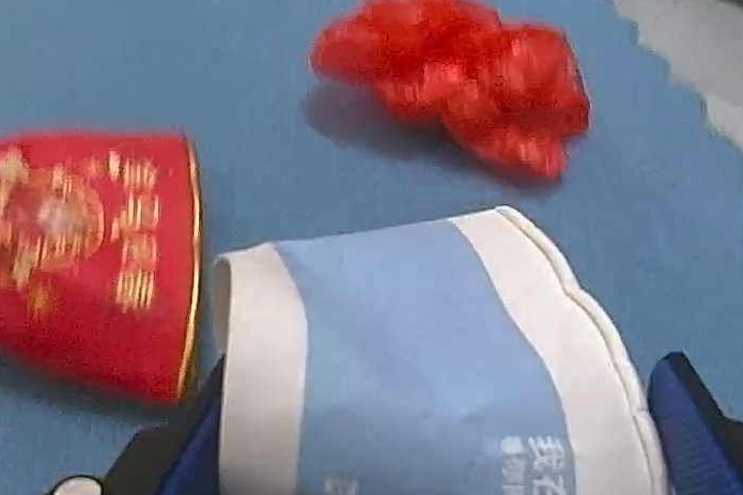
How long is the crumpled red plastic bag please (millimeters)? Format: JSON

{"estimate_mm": 103}

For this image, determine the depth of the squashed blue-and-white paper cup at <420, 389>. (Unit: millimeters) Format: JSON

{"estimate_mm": 98}

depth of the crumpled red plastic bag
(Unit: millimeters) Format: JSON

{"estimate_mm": 238}

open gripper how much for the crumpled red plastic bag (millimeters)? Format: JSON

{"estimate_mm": 53}

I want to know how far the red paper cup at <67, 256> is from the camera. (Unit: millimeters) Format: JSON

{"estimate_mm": 149}

